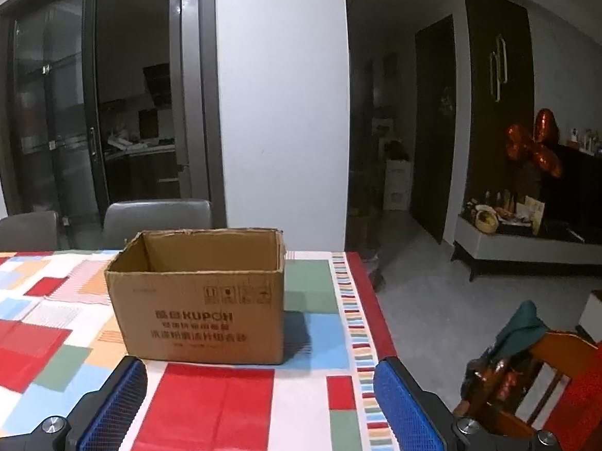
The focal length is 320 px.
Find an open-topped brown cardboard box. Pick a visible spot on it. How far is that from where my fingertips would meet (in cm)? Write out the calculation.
Where the fingertips would meet: pixel (263, 355), depth ≈ 12.9 cm
Open-topped brown cardboard box: pixel (199, 310), depth ≈ 39.3 cm
Forward = object depth − fingertip depth = 39.3 − 12.9 = 26.4 cm
Right of the fingertips ≈ -7.8 cm
Down from the fingertips ≈ 1.6 cm
Total distance = √(forward² + right² + down²) = √(26.4² + (-7.8)² + 1.6²) = 27.6 cm
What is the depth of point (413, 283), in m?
2.016
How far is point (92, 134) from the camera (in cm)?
149.2
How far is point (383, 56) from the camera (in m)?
2.807
